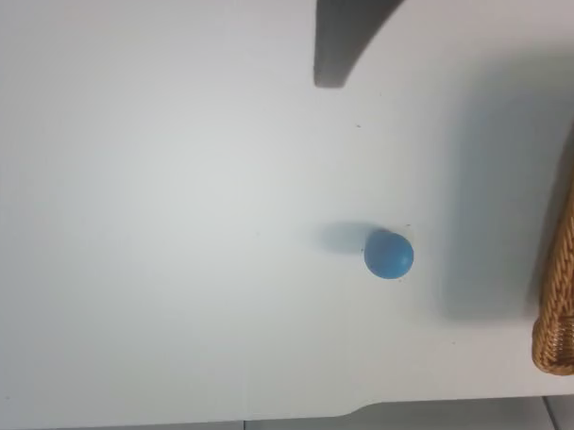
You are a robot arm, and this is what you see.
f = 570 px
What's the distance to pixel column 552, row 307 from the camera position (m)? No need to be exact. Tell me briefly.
Its depth is about 0.52 m.
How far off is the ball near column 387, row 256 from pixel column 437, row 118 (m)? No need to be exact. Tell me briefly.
About 0.12 m apart.
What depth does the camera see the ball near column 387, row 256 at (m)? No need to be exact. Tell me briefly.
0.48 m or so.
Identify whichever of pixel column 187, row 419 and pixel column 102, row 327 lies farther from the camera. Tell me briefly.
Pixel column 187, row 419, I'd say.
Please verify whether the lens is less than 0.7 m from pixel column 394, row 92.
yes
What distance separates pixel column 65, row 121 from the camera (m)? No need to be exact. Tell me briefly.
0.43 m from the camera.
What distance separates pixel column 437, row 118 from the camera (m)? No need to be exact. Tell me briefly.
The camera is 0.43 m from pixel column 437, row 118.
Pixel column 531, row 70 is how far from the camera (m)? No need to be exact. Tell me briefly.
It's about 0.41 m away.
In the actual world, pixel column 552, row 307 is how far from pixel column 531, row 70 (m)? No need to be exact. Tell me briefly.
Around 0.23 m.
